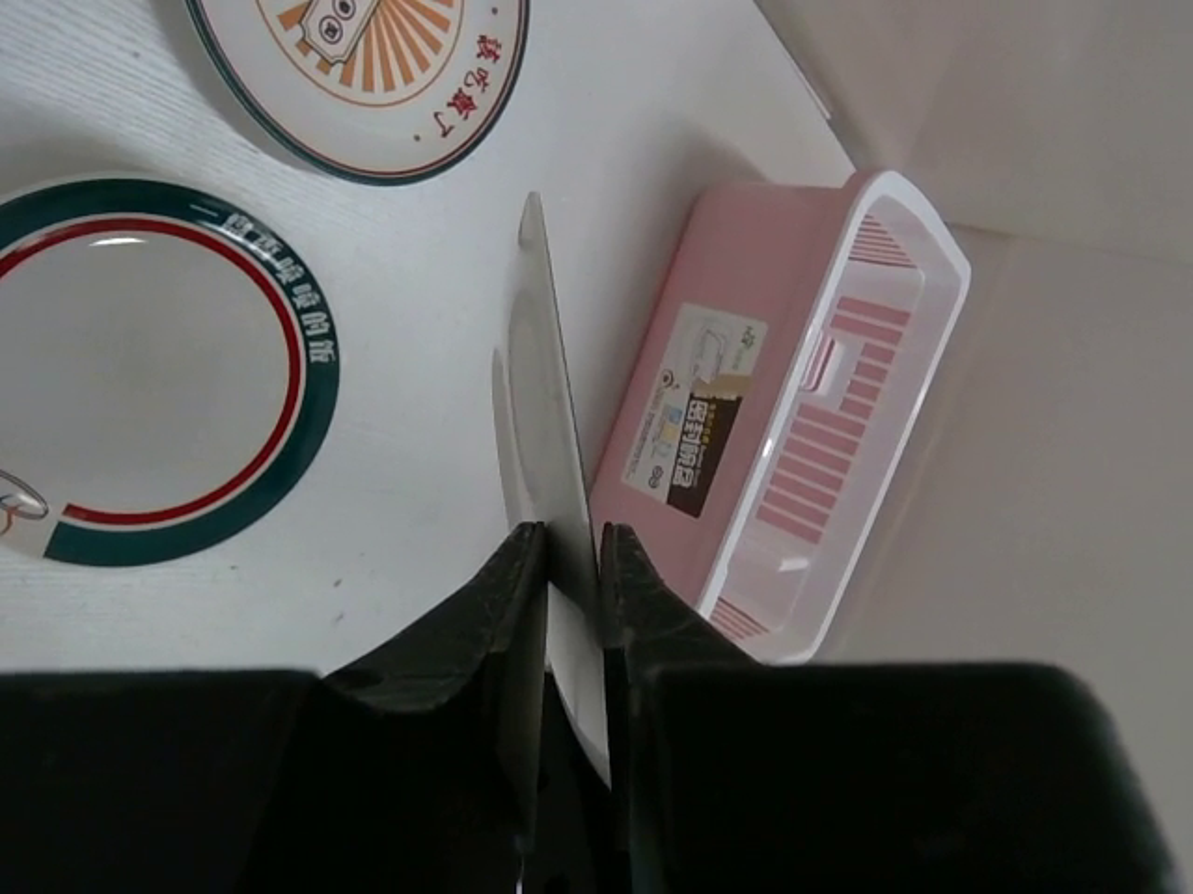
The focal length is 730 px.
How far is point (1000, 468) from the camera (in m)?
0.809
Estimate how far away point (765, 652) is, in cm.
72.1
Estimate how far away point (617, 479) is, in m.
0.589
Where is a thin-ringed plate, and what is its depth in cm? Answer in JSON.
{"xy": [379, 92], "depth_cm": 36.1}
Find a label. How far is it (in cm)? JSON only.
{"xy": [714, 345], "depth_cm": 54.4}
